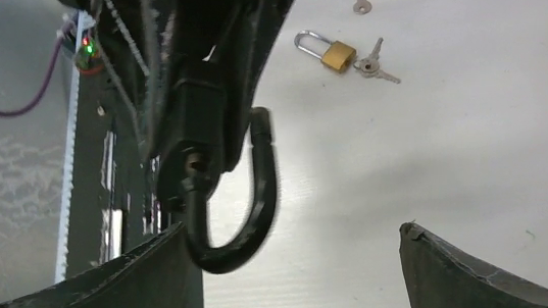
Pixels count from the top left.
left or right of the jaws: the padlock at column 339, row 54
Right for the padlock at column 339, row 54.
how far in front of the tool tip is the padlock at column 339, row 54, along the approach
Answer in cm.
The padlock at column 339, row 54: 28.9 centimeters.
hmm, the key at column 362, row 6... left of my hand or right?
That's right.
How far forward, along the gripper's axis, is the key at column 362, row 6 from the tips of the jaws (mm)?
355 millimeters along the approach axis.
